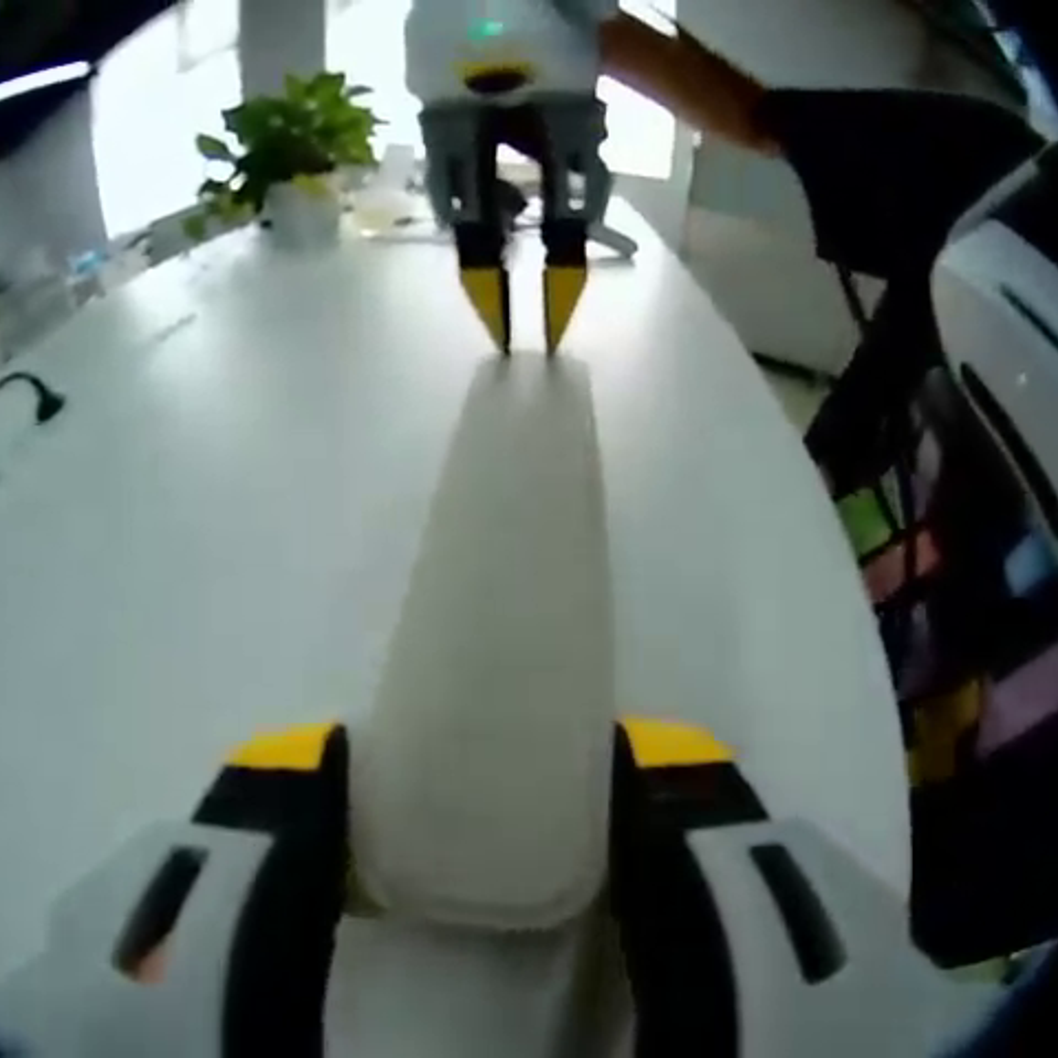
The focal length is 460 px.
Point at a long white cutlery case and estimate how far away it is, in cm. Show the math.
Pixel: (501, 662)
Opposite edges: (390, 634), (613, 649)
Apparent size = sqrt((613 - 390)^2 + (649 - 634)^2) = 224 px
True size: about 5.8 cm
Distance = focal length * true size / apparent size = 460 * 5.8 / 224 = 11.9 cm
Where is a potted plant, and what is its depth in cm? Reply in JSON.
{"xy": [298, 155], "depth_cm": 61.0}
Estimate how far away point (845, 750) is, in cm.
10.8
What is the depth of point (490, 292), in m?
0.201
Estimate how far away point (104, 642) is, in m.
0.138
